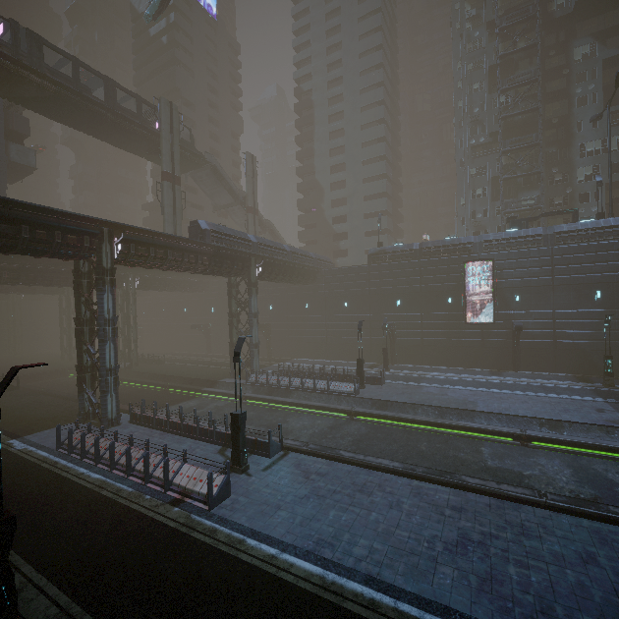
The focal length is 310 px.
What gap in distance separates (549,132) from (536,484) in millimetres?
47421

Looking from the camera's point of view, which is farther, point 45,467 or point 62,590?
point 45,467

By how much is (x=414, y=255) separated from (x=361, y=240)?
61.5ft

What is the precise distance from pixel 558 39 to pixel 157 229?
216 ft

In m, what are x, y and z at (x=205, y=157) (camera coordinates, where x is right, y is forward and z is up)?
(-13.84, 42.21, 20.29)

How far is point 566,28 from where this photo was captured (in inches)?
1577

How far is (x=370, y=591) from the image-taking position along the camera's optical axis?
741 cm

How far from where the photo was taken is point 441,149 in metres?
77.3

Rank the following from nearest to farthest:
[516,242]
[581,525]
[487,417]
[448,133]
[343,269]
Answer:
[581,525] < [487,417] < [516,242] < [343,269] < [448,133]

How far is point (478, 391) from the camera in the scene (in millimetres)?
24263

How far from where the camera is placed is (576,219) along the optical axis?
102ft

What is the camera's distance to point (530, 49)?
40298 millimetres

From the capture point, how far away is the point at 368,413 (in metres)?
21.3

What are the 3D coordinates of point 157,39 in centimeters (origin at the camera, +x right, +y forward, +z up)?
(-2735, 5706, 4863)

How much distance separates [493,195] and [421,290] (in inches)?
880

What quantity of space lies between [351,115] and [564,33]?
2891 cm

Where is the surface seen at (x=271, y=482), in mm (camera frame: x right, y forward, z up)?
(-1473, 12261, -6791)

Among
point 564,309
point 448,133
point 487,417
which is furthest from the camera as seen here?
point 448,133

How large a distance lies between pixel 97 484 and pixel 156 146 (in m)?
35.6

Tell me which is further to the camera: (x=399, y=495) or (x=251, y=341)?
(x=251, y=341)

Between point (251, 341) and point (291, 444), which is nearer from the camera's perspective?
point (291, 444)

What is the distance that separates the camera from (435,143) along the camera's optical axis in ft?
256

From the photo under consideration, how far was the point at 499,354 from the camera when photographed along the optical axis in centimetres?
3199
